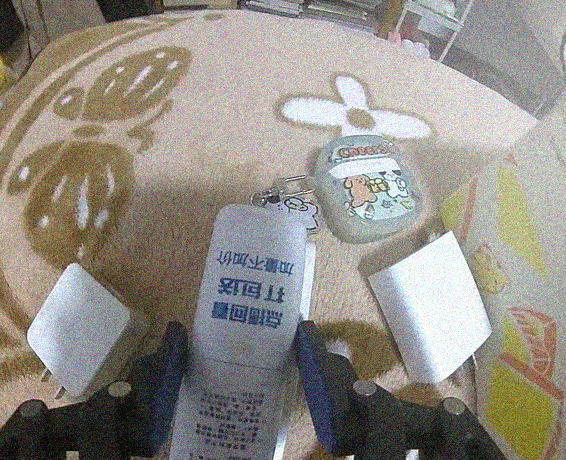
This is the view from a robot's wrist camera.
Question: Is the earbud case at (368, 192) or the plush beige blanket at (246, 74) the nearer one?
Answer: the earbud case

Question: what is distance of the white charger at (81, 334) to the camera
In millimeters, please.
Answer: 105 mm

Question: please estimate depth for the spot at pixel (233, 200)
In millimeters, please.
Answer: 161 mm

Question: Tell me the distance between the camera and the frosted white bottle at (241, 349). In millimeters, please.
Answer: 100 mm

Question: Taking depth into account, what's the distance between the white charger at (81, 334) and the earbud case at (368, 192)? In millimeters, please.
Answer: 149 mm

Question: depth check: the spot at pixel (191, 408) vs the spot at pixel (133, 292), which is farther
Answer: the spot at pixel (133, 292)

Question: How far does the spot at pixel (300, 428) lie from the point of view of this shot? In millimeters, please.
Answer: 123 mm

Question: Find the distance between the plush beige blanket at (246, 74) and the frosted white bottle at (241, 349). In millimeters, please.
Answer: 190 mm

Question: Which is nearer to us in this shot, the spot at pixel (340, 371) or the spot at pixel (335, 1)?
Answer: the spot at pixel (340, 371)

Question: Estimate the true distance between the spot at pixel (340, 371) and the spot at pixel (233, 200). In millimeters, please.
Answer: 105 mm

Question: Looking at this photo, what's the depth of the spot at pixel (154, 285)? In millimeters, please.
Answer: 138 mm

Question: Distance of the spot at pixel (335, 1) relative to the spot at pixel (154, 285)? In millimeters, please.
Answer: 947 mm

